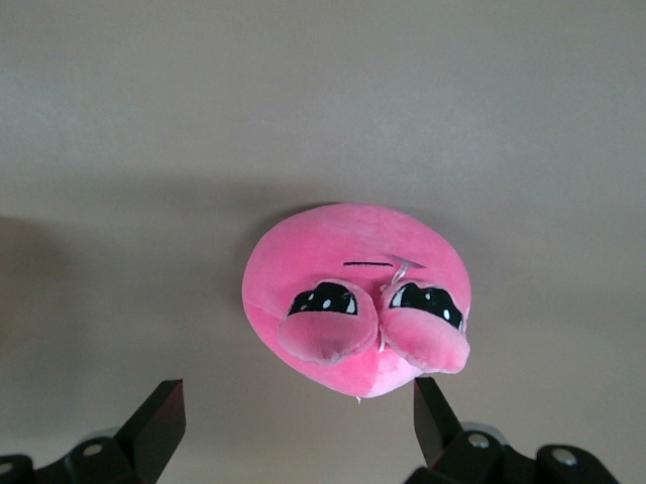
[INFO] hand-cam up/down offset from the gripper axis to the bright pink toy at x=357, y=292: up by 0.022 m
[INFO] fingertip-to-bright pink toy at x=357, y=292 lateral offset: right by 0.031 m
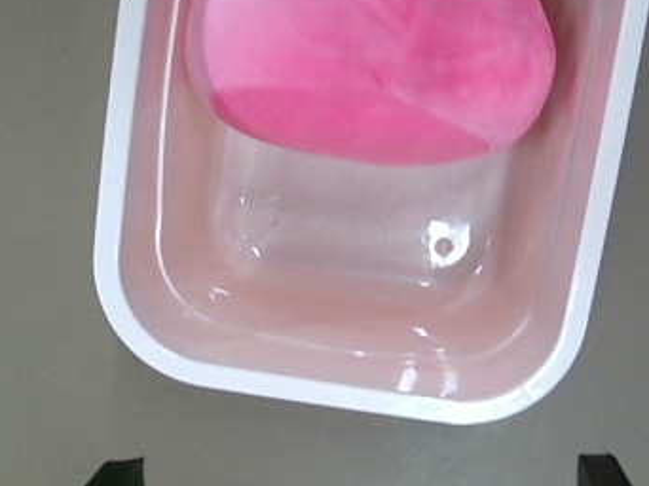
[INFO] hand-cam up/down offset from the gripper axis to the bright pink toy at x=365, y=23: up by 0.121 m
